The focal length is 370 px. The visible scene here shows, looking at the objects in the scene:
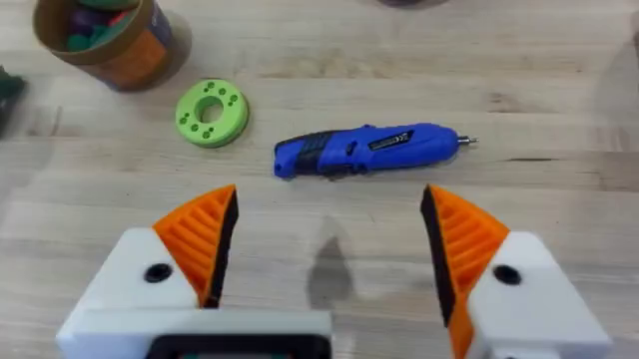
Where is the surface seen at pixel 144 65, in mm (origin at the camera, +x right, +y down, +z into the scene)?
(-228, -138, 462)

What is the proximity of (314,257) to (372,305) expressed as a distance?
0.080m

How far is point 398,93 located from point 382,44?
75 mm

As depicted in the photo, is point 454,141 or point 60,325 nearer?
point 454,141

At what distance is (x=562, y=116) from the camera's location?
0.423 m

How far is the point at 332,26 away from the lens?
496mm

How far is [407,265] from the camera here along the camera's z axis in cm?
39.2

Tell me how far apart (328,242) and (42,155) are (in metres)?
0.402

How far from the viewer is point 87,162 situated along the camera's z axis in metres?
0.475

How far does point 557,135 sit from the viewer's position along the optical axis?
1.367 feet

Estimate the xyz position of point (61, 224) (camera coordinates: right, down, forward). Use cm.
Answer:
(-32.6, 6.3, 45.2)

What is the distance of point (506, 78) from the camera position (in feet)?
1.460

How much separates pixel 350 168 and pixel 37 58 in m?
0.499

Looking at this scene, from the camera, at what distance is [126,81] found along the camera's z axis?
1.540 ft

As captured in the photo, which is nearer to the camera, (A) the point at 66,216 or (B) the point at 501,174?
(B) the point at 501,174

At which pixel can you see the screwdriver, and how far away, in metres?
[369, 150], 0.390 metres

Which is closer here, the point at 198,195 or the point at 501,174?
the point at 501,174

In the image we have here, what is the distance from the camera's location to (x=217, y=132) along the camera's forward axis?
443 mm
